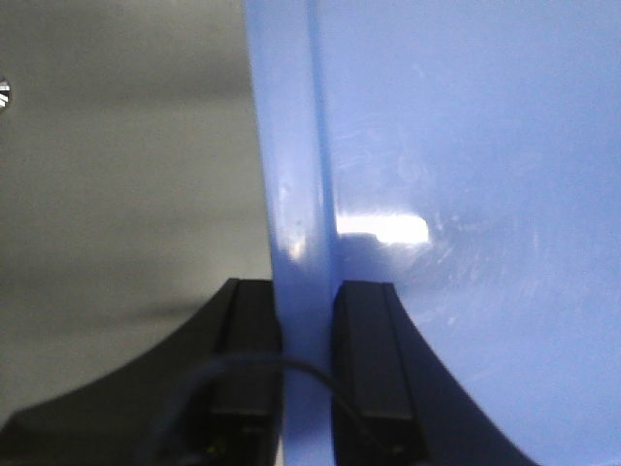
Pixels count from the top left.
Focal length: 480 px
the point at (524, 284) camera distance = 14.2 cm
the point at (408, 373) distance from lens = 7.7 cm
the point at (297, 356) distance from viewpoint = 10.1 cm
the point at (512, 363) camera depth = 14.6 cm
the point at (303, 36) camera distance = 10.0 cm
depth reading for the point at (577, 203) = 14.2 cm
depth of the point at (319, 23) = 13.3 cm
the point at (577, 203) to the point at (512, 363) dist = 5.2 cm
